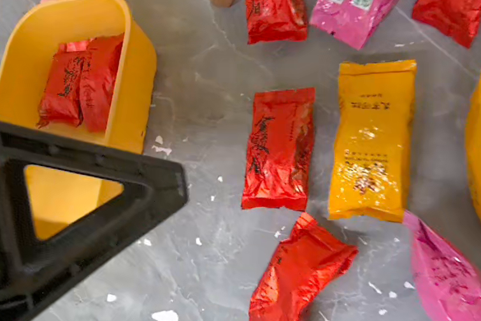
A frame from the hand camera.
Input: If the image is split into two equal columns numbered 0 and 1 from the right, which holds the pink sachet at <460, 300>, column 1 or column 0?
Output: column 0
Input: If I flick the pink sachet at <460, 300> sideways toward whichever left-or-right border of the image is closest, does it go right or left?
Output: right
